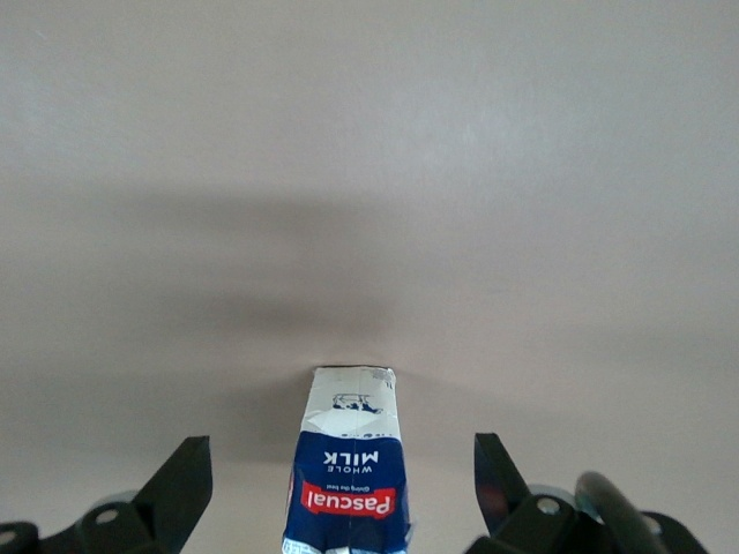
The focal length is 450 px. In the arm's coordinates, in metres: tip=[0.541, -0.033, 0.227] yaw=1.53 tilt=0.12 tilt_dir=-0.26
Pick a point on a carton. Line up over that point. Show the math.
Carton: at (349, 463)
Going straight down, the gripper lands at: (364, 285)
Gap right in the image ~ -0.004 m
Gap up in the image ~ -0.064 m
Image right, in the arm's axes = (cos(yaw), sin(yaw)) = (cos(1.53), sin(1.53)) = (0.041, 0.999)
Image up, in the arm's axes = (-sin(yaw), cos(yaw)) = (-0.999, 0.041)
Move = gap right * image right + gap up * image up = -0.004 * (0.041, 0.999) + (-0.064) * (-0.999, 0.041) = (0.064, -0.007) m
Goal = tip + move = (0.541, -0.033) + (0.064, -0.007) = (0.605, -0.040) m
Length of the move = sqrt(0.064**2 + (-0.007)**2) = 0.064 m
Lined up before the move (within 0.02 m)? 0.064 >= 0.02, so no
